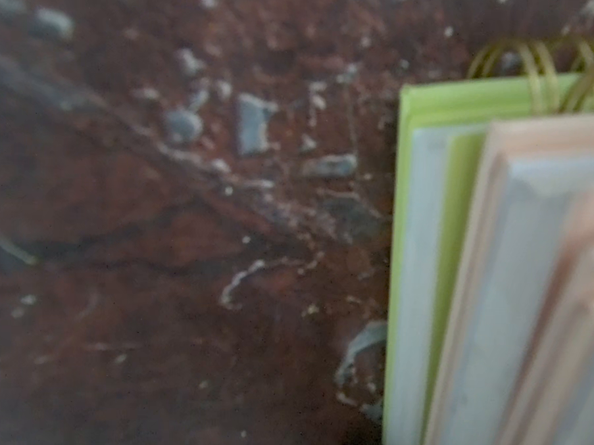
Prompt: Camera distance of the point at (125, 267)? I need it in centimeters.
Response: 6.4 cm

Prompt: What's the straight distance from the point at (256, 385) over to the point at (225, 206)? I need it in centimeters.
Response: 3.4 cm

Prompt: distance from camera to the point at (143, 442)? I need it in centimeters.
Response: 8.1 cm

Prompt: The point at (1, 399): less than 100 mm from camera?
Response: yes

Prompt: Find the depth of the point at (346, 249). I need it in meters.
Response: 0.069 m

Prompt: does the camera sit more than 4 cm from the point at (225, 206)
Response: yes

